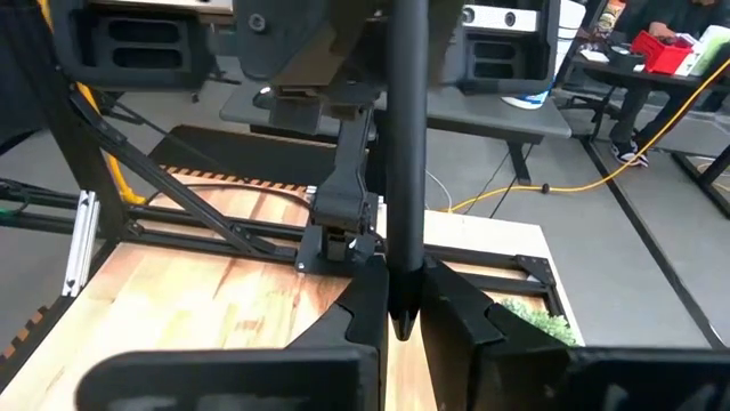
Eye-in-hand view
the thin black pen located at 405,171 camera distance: 0.09m
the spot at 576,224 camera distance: 2.08m
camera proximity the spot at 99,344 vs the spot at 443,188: The spot at 99,344
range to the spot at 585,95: 3.00m
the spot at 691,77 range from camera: 1.82m
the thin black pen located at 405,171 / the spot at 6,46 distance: 0.52m
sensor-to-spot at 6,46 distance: 0.39m
